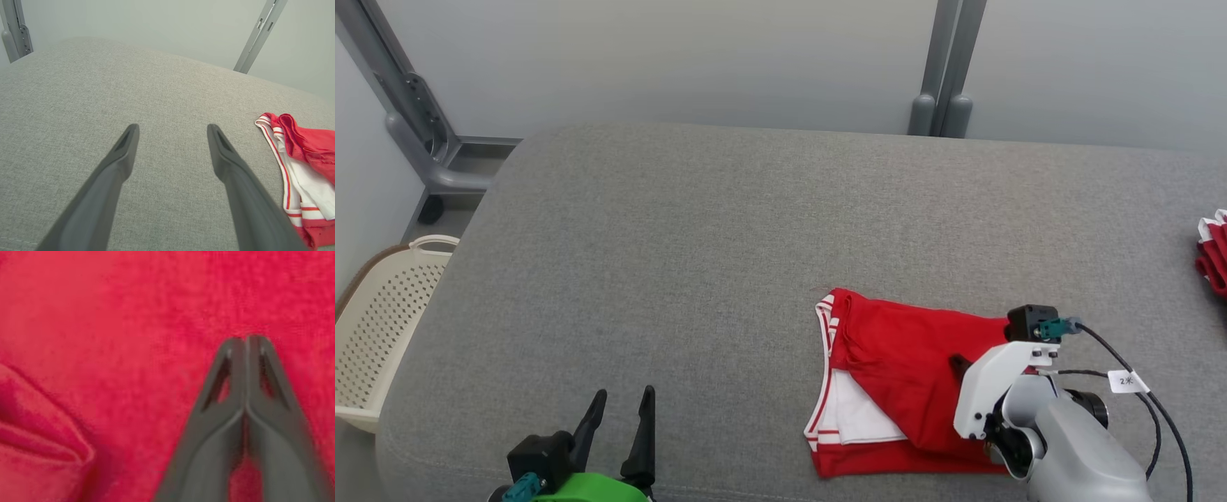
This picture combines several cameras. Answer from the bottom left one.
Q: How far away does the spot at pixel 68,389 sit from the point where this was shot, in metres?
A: 0.128 m.
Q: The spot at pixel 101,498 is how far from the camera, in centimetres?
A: 12.1 cm.
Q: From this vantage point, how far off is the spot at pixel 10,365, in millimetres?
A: 140 mm.
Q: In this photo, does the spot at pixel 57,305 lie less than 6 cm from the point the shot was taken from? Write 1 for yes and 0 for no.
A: 0
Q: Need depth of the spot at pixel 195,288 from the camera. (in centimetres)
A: 11.3 cm.
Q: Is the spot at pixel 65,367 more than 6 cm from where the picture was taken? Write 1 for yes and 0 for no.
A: 1
